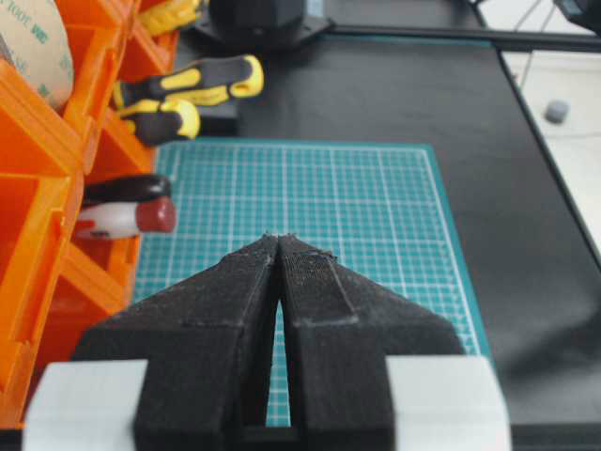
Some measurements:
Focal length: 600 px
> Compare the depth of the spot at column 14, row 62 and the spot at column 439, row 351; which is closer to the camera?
That's the spot at column 439, row 351.
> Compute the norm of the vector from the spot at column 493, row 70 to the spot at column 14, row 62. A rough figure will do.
0.63 metres
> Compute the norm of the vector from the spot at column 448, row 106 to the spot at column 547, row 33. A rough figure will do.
About 0.23 metres.
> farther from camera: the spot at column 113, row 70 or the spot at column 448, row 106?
The spot at column 448, row 106 is further.
